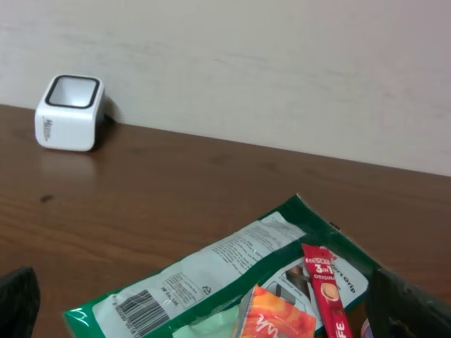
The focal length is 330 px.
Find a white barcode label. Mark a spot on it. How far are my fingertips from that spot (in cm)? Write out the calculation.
Where the fingertips would meet: at (198, 297), depth ≈ 9.5 cm
White barcode label: at (143, 314), depth ≈ 25.8 cm
Ahead = object depth - fingertip depth = 25.8 - 9.5 = 16.3 cm
Right of the fingertips ≈ -4.4 cm
Down from the fingertips ≈ 7.3 cm
Straight-line distance = sqrt(ahead^2 + right^2 + down^2) = sqrt(16.3^2 + (-4.4)^2 + 7.3^2) = 18.4 cm
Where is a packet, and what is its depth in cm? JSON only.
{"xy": [274, 331], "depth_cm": 20.6}
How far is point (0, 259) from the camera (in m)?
0.307
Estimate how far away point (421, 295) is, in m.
0.073
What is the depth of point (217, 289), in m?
0.286
